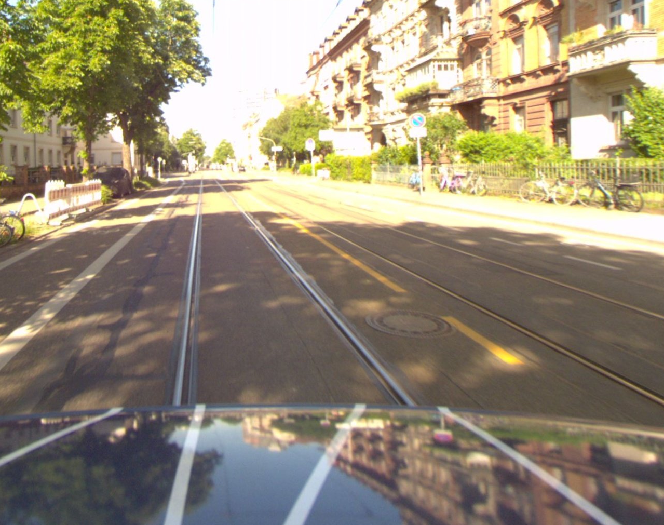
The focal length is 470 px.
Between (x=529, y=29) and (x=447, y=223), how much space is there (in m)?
18.2

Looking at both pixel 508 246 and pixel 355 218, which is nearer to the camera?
pixel 508 246

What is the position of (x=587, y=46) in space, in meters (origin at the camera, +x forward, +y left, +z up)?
(21.57, -10.02, 8.96)

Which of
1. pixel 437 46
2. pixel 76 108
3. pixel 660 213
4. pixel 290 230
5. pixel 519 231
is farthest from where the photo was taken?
pixel 437 46

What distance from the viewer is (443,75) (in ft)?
105

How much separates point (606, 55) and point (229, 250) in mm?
18914

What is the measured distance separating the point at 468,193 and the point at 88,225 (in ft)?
49.1

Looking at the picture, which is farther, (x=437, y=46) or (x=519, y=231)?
(x=437, y=46)

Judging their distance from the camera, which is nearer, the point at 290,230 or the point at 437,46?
the point at 290,230

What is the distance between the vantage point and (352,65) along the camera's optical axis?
163ft

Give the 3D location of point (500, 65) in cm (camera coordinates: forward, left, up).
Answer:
(2862, -912, 1121)

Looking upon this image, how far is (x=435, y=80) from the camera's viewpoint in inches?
1235

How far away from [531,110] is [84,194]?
2279 centimetres

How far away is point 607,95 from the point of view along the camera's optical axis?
74.4ft

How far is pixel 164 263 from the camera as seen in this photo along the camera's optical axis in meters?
7.93

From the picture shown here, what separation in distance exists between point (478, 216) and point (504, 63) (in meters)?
16.7

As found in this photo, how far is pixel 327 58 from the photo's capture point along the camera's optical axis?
60.9 meters

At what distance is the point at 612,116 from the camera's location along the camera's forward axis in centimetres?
2287

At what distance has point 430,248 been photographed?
375 inches

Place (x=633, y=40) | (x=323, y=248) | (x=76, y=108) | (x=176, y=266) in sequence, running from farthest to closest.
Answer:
(x=633, y=40) → (x=76, y=108) → (x=323, y=248) → (x=176, y=266)

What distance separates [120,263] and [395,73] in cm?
3905

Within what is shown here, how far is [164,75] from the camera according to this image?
27800mm

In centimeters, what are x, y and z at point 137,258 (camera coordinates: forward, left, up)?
(825, 357, -1)
